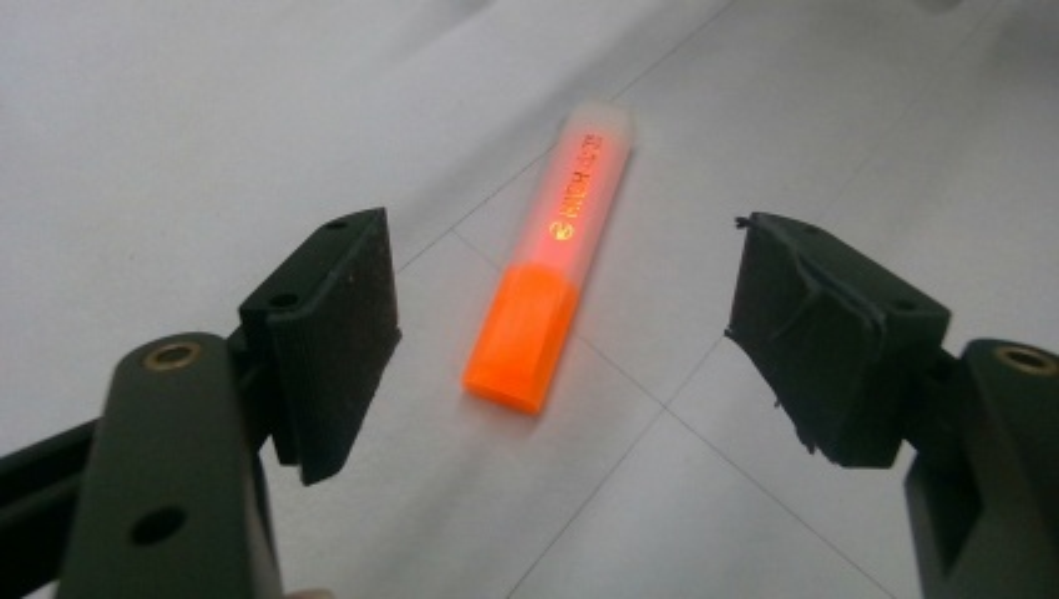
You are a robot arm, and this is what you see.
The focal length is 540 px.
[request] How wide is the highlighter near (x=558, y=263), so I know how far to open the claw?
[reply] 0.9in
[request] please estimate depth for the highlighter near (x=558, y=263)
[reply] 6.6in
